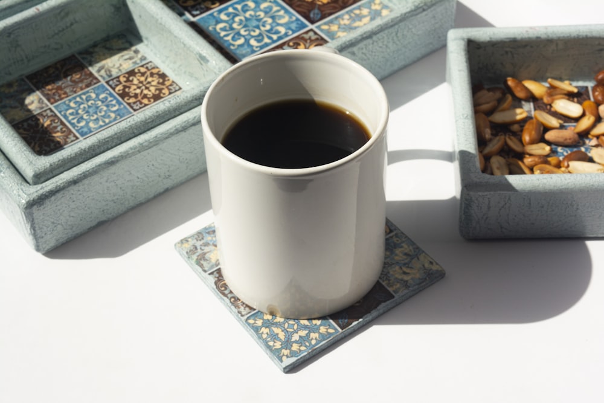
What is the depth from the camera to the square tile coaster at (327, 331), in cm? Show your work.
Edge pixels: (175, 244), (445, 274)
Physical size across the view: about 17.8 cm
Size in pixels = sqrt((445 - 175)^2 + (274 - 244)^2) = 272 px
Focal length: about 840 px
Depth = focal length * physical size / size in pixels = 840 * 17.8 / 272 = 55.0 cm
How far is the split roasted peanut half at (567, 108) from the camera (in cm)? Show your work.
Edge pixels: (552, 103), (583, 113)
Physical size across the view: about 2.6 cm
Size in pixels = sqrt((583 - 552)^2 + (113 - 103)^2) = 33 px
Depth = focal length * physical size / size in pixels = 840 * 2.6 / 33 = 66.2 cm
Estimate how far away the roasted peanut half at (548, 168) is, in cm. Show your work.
Edge pixels: (533, 172), (563, 172)
Physical size across the view: about 2.2 cm
Size in pixels = 563 - 533 = 30 px
Depth = focal length * physical size / size in pixels = 840 * 2.2 / 30 = 61.6 cm
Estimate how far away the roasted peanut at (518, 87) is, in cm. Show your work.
Edge pixels: (506, 77), (528, 99)
Physical size across the view: about 2.5 cm
Size in pixels = sqrt((528 - 506)^2 + (99 - 77)^2) = 31 px
Depth = focal length * physical size / size in pixels = 840 * 2.5 / 31 = 67.7 cm
